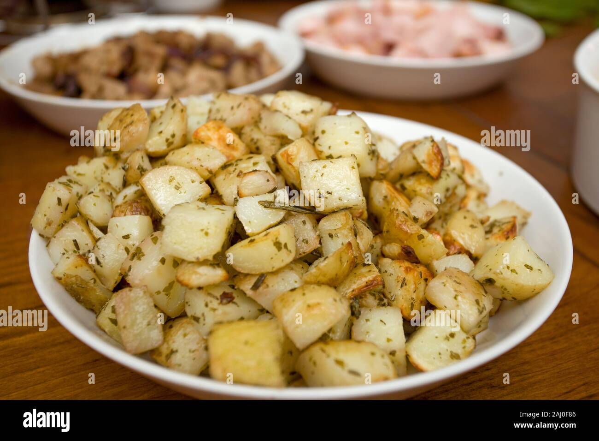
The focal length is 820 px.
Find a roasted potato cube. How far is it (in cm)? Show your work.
Location: (344, 364)
Edges: (296, 363), (392, 364)
Size in the image = √((392 - 296)² + (364 - 363)²) = 96 px
True size ≈ 4.1 cm
Distance from the camera = focal length × true size / size in the image = 820 × 4.1 / 96 = 35.0 cm
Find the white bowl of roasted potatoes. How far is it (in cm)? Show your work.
Location: (293, 250)
Edges: (33, 237), (570, 263)
Size in the image = √((570 - 33)² + (263 - 237)²) = 538 px
True size ≈ 26.5 cm
Distance from the camera = focal length × true size / size in the image = 820 × 26.5 / 538 = 40.4 cm
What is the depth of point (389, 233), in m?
0.42
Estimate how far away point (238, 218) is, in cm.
39.0
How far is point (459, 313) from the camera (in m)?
0.39
